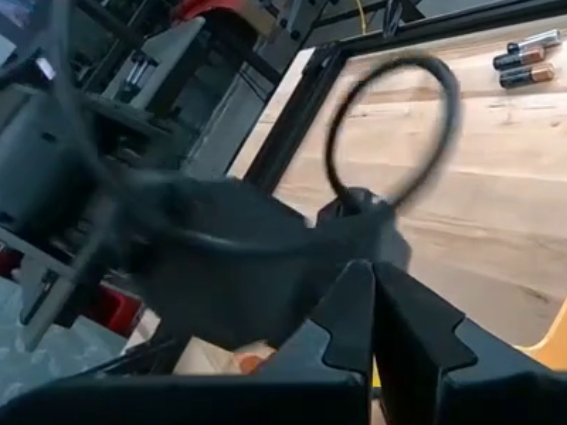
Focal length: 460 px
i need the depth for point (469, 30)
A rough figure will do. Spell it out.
Fifty-two centimetres
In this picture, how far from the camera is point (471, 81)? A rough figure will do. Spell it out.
Forty-eight centimetres
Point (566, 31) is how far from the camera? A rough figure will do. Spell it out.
Forty-one centimetres
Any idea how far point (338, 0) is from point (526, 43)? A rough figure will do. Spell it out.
Three hundred two centimetres
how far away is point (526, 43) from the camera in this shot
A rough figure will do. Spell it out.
Forty-two centimetres
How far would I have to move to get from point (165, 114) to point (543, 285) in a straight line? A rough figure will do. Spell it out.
Eighty-seven centimetres
